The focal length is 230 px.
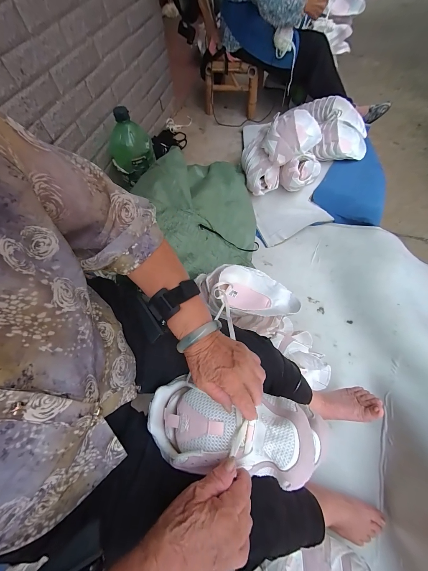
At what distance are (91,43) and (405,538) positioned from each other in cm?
159.5

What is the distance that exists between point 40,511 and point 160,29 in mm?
1653

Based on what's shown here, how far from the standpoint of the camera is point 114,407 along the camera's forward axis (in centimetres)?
29.6

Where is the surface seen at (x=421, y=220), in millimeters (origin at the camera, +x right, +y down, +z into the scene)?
(928, -288, 1045)

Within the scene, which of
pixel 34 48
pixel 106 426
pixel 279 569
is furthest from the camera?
pixel 34 48

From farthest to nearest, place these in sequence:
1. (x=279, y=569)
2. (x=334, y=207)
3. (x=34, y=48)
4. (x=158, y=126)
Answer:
1. (x=158, y=126)
2. (x=334, y=207)
3. (x=34, y=48)
4. (x=279, y=569)

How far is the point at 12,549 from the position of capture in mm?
253

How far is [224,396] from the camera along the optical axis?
29.7 centimetres

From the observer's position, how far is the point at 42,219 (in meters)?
0.20

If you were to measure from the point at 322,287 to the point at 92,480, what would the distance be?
823 millimetres

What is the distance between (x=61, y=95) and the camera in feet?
2.29

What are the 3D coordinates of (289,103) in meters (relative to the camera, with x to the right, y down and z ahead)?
(0.466, -1.120, 1.437)

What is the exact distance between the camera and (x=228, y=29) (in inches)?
44.68

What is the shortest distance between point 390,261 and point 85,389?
3.134ft

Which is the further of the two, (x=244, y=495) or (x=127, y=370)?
(x=127, y=370)

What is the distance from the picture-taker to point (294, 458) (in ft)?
0.94

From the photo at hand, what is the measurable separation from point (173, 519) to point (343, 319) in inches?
29.50

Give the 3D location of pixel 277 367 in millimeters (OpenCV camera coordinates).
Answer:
(108, 140, 398)

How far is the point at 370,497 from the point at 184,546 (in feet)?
2.05

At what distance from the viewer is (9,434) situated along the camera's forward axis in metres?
0.17

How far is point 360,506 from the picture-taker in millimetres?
544

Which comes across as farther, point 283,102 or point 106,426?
point 283,102

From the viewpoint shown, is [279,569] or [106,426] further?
[279,569]
